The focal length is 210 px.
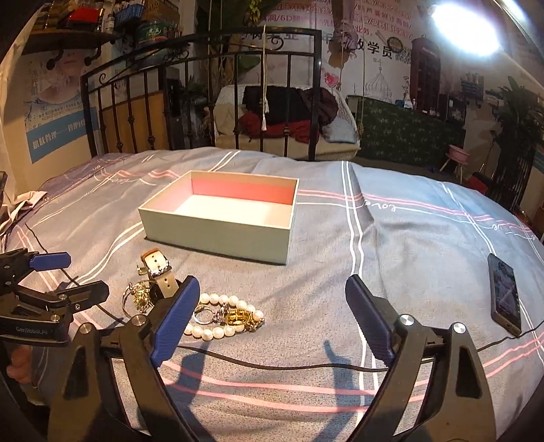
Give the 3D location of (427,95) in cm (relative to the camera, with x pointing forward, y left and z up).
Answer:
(191.0, -218.7, 174.6)

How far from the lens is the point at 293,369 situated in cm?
12.2

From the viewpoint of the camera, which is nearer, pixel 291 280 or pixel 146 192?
pixel 291 280

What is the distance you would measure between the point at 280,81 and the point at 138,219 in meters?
2.49

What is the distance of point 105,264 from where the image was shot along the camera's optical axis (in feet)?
0.67

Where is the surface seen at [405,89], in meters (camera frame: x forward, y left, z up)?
(2.013, -1.835, 1.785)

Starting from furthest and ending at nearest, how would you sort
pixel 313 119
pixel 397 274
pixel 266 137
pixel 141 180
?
pixel 266 137, pixel 313 119, pixel 141 180, pixel 397 274

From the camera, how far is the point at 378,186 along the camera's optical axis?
16.53 inches

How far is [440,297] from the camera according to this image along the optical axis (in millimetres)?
172

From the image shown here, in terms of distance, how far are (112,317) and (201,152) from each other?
0.51m

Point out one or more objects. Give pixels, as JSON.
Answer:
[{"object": "black cable", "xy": [273, 368]}, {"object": "pearl bracelet", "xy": [221, 314]}, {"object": "phone", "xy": [504, 294]}]

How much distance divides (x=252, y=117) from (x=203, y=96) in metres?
1.00

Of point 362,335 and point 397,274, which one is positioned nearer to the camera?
point 362,335

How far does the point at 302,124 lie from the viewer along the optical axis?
4.562ft

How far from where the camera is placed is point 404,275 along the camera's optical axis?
0.691ft

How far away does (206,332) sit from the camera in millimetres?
151

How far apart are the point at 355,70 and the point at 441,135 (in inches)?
56.25

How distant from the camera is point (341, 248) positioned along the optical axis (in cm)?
25.2
